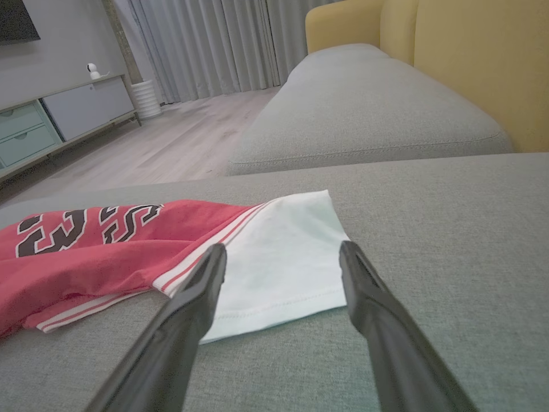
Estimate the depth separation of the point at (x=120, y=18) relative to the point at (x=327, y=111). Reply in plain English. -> The point at (x=120, y=18) is 8.1 feet farther back.
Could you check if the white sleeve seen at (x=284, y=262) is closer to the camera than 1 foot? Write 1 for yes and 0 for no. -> 1
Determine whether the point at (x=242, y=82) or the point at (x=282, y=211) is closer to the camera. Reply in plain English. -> The point at (x=282, y=211) is in front.
